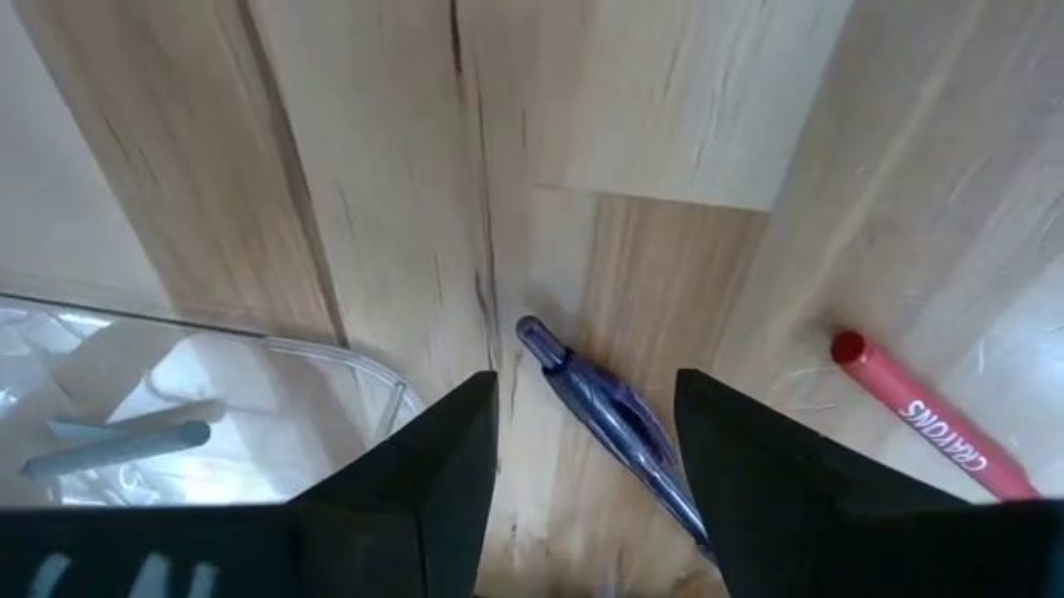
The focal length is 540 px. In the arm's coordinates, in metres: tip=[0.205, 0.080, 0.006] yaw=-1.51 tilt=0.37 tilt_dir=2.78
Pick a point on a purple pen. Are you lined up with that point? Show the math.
Purple pen: pixel (614, 421)
Going straight down, the gripper lands at: (600, 329)
Gap right in the picture ≈ 0.006 m
Gap up in the picture ≈ -0.021 m
Picture right, in the arm's axes = (cos(yaw), sin(yaw)) = (cos(-1.51), sin(-1.51)) = (0.061, -0.998)
Picture up, in the arm's axes = (-sin(yaw), cos(yaw)) = (0.998, 0.061)
Move = gap right * picture right + gap up * picture up = 0.006 * (0.061, -0.998) + (-0.021) * (0.998, 0.061) = (-0.021, -0.007) m
New position = tip + move = (0.205, 0.080) + (-0.021, -0.007) = (0.184, 0.073) m
Distance to move = sqrt((-0.021)^2 + (-0.007)^2) = 0.022 m
Lined up (within 0.02 m)? 0.022 >= 0.02, so no
